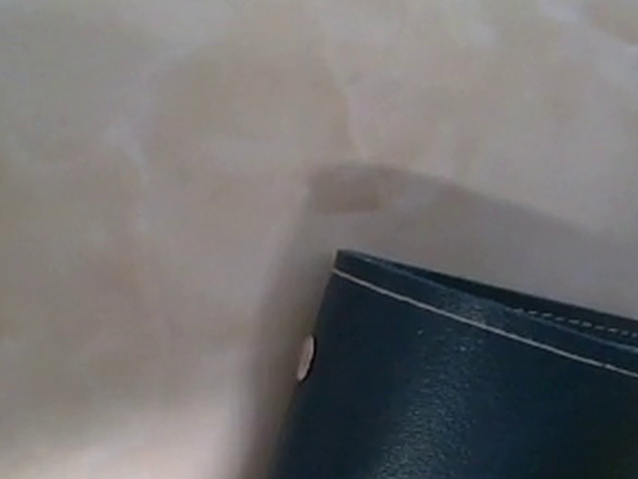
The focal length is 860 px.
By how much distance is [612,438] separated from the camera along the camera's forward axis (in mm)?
126

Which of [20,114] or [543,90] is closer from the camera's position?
[20,114]

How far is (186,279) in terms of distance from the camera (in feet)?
0.39

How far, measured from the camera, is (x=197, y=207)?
11.8 cm

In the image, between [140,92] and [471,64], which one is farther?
[471,64]

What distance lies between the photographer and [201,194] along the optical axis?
11.8 cm

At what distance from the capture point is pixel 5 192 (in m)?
0.11

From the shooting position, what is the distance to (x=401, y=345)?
0.376 ft

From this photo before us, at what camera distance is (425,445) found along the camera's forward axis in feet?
0.38

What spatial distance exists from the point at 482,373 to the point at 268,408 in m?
0.03

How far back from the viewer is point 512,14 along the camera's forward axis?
5.42 inches

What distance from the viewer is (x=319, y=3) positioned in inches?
4.84

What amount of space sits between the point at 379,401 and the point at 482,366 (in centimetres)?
1.5

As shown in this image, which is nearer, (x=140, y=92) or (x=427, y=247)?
(x=140, y=92)

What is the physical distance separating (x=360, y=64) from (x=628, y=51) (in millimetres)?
51

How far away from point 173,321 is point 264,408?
0.02 metres

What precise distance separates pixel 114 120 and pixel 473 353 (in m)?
0.06

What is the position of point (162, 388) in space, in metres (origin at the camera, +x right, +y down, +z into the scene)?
(-0.022, 0.021, 0.118)

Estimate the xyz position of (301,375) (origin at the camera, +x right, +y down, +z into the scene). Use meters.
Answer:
(-0.003, 0.020, 0.124)

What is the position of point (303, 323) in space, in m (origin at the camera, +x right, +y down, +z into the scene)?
(-0.002, 0.013, 0.127)

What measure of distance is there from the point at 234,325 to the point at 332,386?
0.02m
